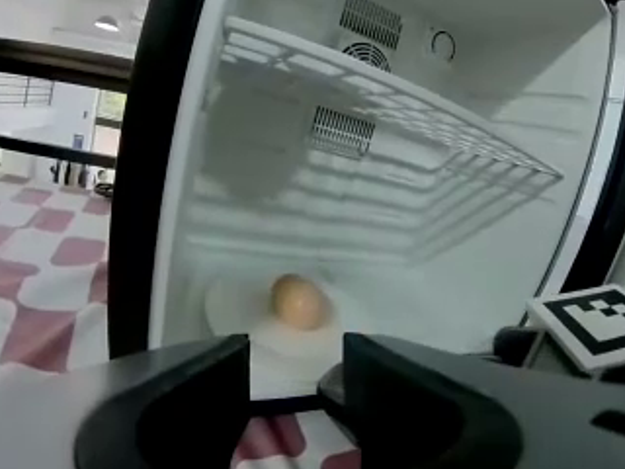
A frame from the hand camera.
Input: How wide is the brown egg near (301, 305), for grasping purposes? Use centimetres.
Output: The brown egg near (301, 305): about 4.6 centimetres.
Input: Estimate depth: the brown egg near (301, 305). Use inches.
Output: I'd estimate 9.1 inches.
